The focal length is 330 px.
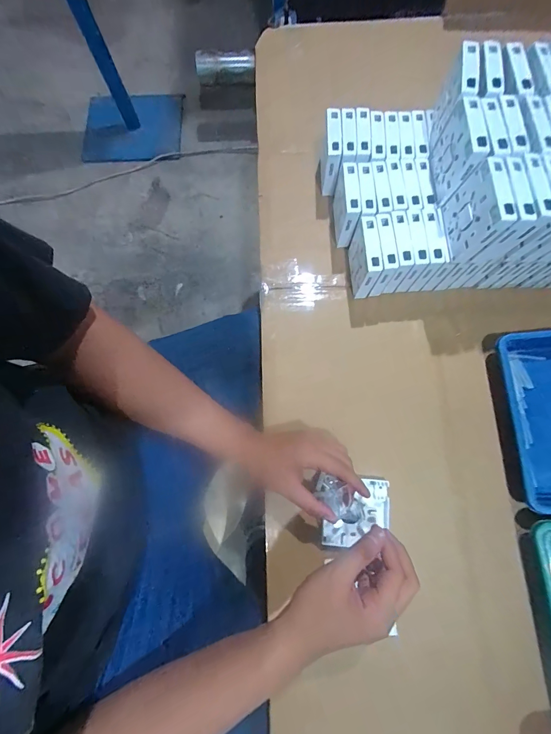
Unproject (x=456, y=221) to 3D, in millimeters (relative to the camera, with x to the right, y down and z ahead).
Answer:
(236, -190, 429)

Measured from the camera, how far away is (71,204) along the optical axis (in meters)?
1.46

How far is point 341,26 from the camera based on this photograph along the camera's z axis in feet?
2.16

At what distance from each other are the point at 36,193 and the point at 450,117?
170.3 cm

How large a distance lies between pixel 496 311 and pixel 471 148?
251 millimetres

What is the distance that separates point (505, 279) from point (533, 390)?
169mm

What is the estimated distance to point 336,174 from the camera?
518 mm

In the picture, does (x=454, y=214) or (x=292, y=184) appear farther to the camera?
(x=292, y=184)

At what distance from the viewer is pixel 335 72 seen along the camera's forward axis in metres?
0.71

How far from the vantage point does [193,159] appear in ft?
4.98

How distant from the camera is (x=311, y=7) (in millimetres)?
1161

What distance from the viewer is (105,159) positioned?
152.0 centimetres

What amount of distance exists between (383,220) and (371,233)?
1.15 inches

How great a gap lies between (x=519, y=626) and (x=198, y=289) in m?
1.33

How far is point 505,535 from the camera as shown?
18.35 inches

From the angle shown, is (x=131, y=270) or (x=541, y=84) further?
(x=131, y=270)

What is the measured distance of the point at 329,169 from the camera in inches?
20.28

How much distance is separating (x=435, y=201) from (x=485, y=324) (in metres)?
0.20

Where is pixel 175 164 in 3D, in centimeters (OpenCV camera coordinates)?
(-46.1, -92.9, 150.4)

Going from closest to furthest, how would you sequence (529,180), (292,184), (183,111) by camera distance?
1. (529,180)
2. (292,184)
3. (183,111)

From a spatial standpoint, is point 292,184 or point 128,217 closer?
point 292,184

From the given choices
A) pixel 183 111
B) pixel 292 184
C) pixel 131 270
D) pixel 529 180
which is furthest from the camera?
pixel 183 111

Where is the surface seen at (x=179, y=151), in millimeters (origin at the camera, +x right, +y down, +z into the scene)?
(-442, -987, 1503)
